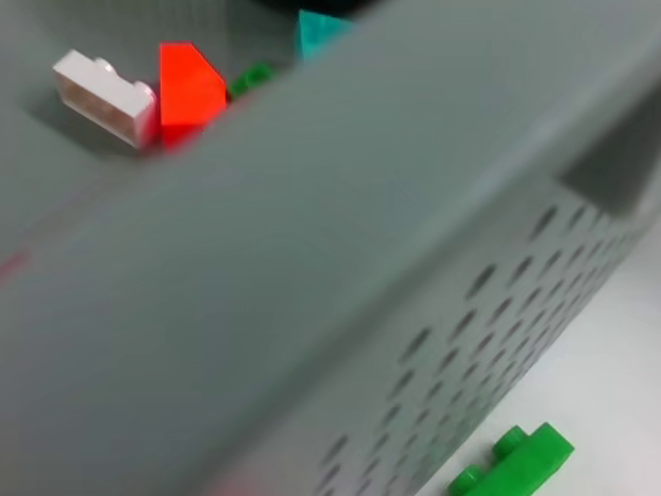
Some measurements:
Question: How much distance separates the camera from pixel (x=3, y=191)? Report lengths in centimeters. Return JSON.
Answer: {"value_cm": 25}

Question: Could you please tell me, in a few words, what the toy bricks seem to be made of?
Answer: Shiny, hard plastic

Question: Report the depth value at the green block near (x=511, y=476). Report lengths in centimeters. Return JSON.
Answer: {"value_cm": 21}

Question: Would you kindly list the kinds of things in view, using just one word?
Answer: Blocks

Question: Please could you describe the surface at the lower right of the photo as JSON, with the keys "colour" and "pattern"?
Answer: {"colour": "white", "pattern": "plain"}

